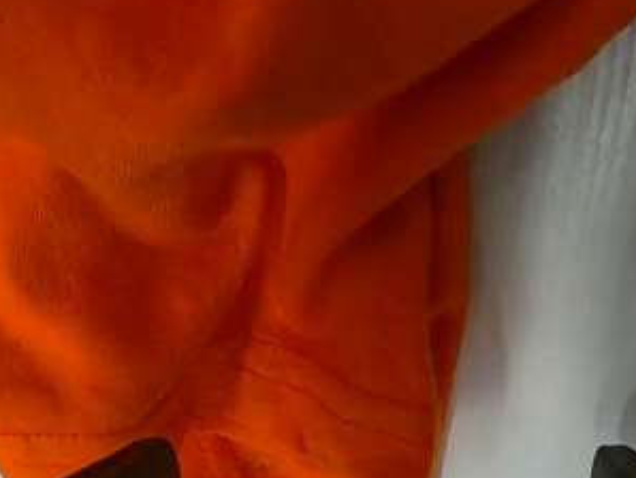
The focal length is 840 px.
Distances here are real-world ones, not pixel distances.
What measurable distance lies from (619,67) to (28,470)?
0.123 m

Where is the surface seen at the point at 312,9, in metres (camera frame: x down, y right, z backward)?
(-0.025, 0.000, -0.099)

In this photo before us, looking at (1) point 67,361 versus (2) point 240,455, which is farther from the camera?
(2) point 240,455

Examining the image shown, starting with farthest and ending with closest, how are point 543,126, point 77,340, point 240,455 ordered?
point 240,455 → point 77,340 → point 543,126

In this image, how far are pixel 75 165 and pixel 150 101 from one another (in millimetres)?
16

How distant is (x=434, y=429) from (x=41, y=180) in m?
0.080

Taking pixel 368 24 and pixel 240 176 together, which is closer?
pixel 368 24

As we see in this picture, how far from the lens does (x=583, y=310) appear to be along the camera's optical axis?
5.36 inches

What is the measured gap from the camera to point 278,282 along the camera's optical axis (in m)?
0.151

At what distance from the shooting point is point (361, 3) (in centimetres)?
9.9

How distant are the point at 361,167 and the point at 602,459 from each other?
6.2 cm

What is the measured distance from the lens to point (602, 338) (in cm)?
13.7

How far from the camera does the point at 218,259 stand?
0.149m

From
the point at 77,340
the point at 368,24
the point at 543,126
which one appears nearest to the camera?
the point at 368,24

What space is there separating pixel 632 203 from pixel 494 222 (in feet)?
0.077

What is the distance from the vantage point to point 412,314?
5.63 inches

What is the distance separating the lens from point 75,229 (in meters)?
0.140

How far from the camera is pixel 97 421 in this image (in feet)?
0.495

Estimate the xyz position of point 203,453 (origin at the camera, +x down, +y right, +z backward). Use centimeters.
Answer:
(5.1, -2.7, -19.6)

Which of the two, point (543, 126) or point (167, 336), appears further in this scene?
point (167, 336)

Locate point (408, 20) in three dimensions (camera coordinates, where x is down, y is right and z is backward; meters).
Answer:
(-0.025, 0.011, -0.100)

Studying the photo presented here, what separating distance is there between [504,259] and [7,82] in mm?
79

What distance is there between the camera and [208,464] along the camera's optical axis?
0.197 m
